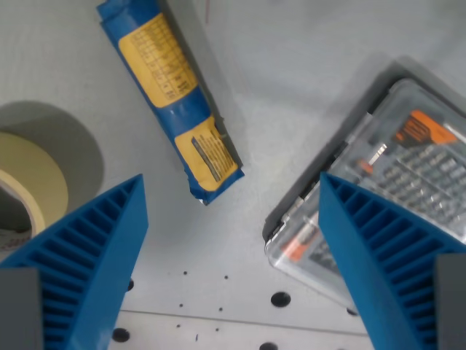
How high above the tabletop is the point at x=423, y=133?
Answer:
Roughly 22 millimeters
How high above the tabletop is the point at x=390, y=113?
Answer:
Roughly 18 millimeters
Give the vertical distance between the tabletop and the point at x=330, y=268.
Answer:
Roughly 19 millimeters
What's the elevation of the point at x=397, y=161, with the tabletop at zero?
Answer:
Roughly 19 millimeters
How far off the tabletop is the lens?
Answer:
Roughly 311 millimeters
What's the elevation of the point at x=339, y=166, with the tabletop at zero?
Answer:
Roughly 15 millimeters
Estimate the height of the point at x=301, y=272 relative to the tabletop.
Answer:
Roughly 21 millimeters
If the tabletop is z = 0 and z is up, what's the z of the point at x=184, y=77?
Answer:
Roughly 26 millimeters
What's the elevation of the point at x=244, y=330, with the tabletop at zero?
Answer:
Roughly 0 millimeters
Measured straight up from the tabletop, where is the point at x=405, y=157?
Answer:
Roughly 20 millimeters
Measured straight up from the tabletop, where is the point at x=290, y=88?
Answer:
Roughly 0 millimeters
